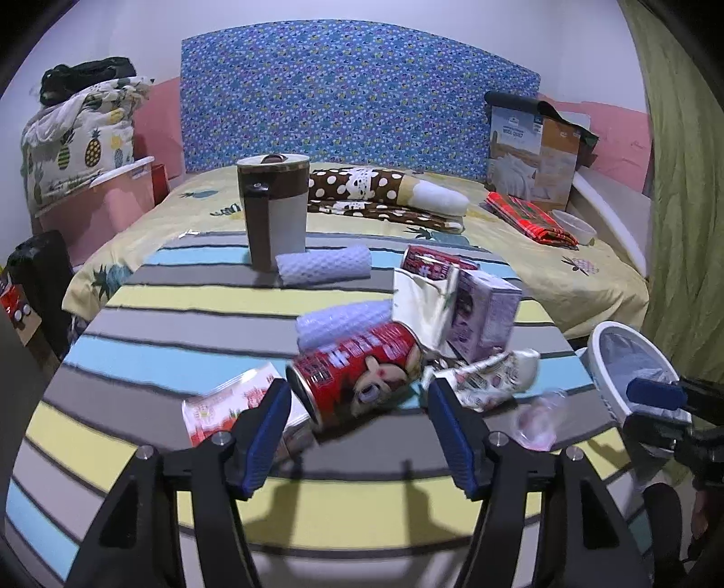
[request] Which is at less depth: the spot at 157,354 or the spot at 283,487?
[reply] spot at 283,487
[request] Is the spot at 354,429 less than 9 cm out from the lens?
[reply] Nope
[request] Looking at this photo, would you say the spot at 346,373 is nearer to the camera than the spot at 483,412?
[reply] Yep
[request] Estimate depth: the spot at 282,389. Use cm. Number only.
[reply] 11
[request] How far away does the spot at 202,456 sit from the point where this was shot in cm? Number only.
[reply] 6
